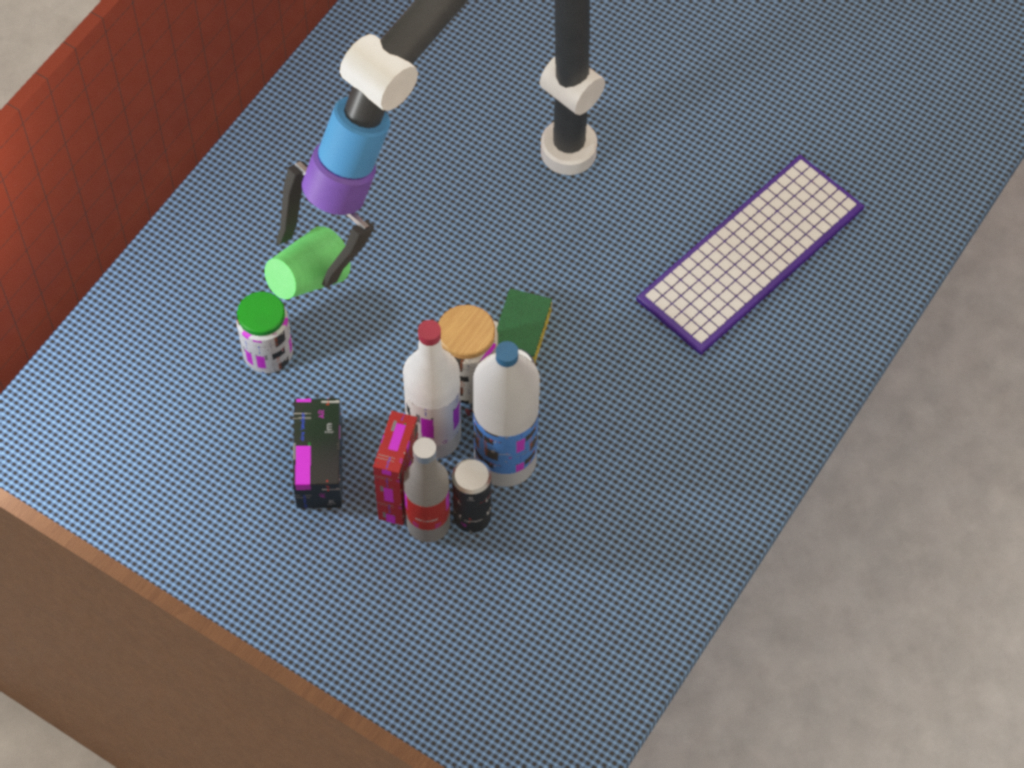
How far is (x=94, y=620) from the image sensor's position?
2.988 meters

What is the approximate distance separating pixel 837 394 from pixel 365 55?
92.3 centimetres

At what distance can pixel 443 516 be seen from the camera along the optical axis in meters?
3.105

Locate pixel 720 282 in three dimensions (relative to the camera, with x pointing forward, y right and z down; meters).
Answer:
(3.342, 0.305, -0.149)

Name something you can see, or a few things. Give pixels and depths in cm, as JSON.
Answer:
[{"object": "can", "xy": [471, 495], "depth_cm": 305.3}, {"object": "jar", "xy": [264, 332], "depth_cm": 317.7}]

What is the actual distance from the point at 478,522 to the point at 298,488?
0.823 feet

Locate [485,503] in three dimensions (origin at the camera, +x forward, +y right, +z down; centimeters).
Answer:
(309.3, -3.6, 16.2)

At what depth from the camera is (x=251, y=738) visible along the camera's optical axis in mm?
2999

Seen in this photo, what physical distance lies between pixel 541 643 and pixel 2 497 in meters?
0.752

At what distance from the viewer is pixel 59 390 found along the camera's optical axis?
10.709 feet

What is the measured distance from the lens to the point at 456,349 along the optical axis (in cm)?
313.7

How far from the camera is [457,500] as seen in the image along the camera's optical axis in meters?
3.086

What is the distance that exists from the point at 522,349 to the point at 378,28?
0.636 meters

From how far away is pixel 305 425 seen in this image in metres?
3.154

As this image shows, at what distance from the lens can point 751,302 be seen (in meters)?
3.328

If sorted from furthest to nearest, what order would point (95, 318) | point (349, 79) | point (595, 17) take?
point (595, 17) → point (95, 318) → point (349, 79)

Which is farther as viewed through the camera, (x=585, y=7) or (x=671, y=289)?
(x=671, y=289)
